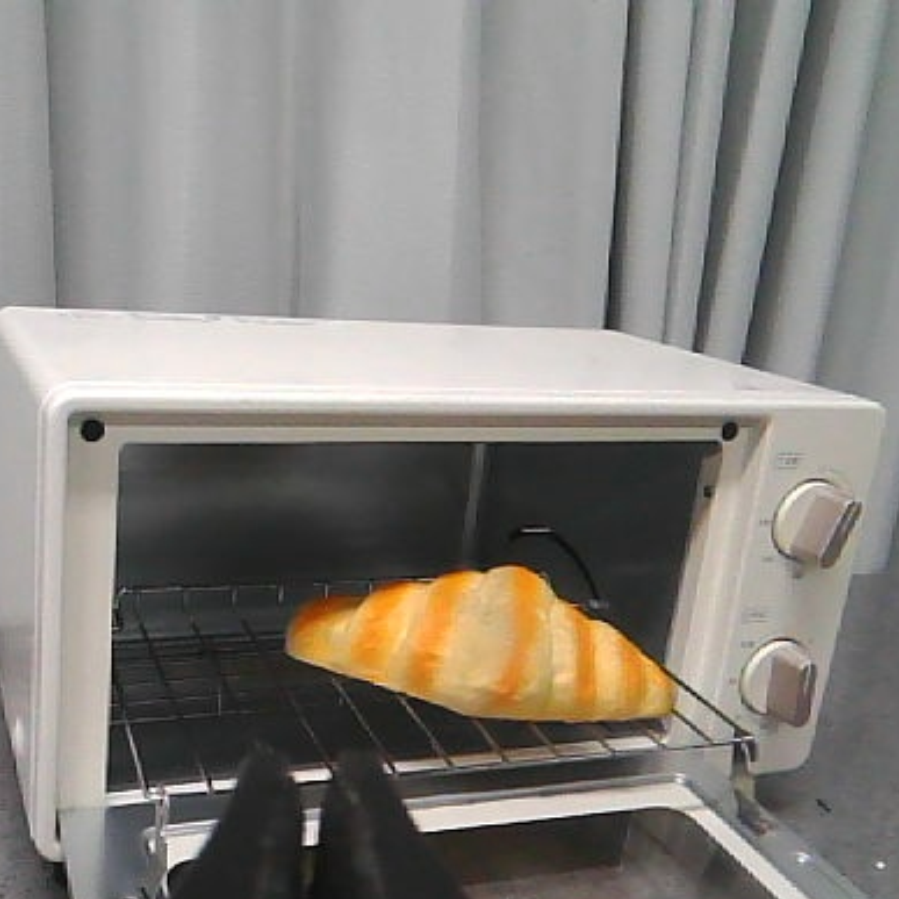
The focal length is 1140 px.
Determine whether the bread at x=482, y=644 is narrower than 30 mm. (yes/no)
No.
